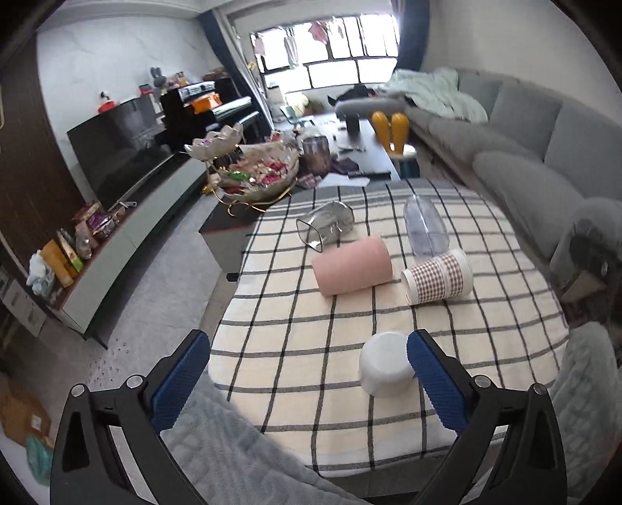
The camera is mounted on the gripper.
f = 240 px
Q: What's the camera depth reading for the surface at column 124, row 259?
A: 1.137 m
Q: Let me check the distance from the surface at column 423, row 246 to the surface at column 147, row 93.
A: 2.428 m
Q: Answer this for the image: the surface at column 261, row 222 closer to the camera than the surface at column 132, row 155?
A: yes
Q: Not the pixel distance, the real one: how far is the surface at column 322, row 125 from the surface at column 261, row 222?
A: 1.277 m
Q: What depth does the camera see the surface at column 105, row 284 at?
A: 0.981 m
Q: Report the point-to-point distance between the surface at column 132, row 155 and the surface at column 124, row 259.
A: 0.918 m
